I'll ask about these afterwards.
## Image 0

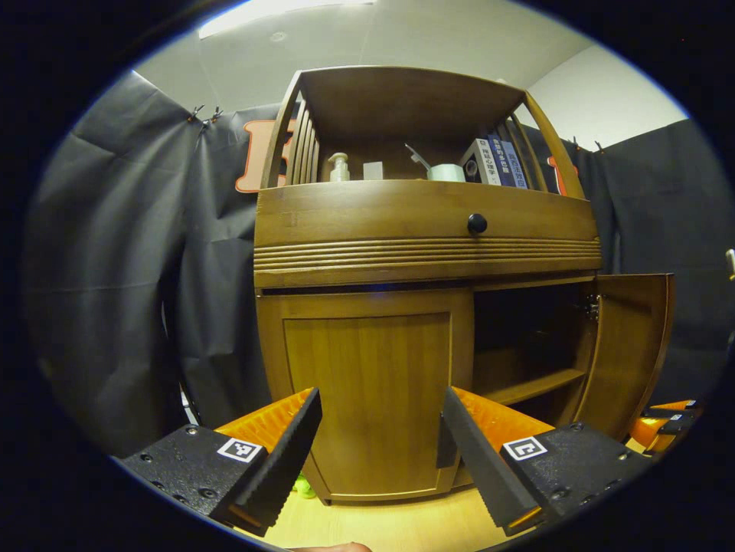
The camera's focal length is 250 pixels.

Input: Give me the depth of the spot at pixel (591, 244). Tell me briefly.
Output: It's about 291mm away.
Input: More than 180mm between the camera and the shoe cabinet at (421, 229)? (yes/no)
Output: yes
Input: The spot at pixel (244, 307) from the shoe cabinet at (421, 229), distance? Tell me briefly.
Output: Looks like 623mm.
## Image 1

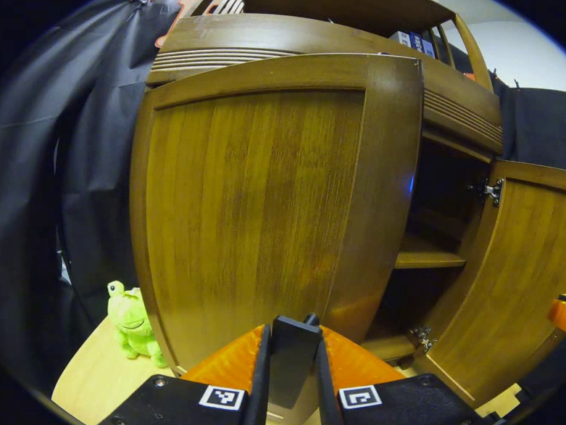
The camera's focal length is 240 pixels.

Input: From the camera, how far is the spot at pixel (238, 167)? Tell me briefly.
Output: Approximately 136mm.
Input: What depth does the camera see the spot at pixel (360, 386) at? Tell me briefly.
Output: About 65mm from the camera.
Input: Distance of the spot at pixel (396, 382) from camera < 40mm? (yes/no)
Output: no
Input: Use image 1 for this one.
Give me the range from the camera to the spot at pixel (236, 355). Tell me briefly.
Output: 93mm.
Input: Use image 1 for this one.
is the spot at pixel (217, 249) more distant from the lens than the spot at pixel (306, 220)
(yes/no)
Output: yes
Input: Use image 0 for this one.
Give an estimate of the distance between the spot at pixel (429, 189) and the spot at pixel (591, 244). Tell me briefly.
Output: Approximately 315mm.
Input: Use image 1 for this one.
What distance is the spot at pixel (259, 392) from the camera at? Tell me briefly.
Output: Roughly 65mm.
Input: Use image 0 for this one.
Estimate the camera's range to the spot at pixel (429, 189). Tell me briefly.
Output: I'd estimate 294mm.
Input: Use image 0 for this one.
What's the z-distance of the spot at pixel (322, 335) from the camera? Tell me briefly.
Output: It's 297mm away.
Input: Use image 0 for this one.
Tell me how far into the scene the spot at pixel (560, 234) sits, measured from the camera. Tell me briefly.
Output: Somewhere near 294mm.
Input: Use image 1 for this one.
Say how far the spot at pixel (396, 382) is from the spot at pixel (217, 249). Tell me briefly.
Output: Straight line: 136mm.
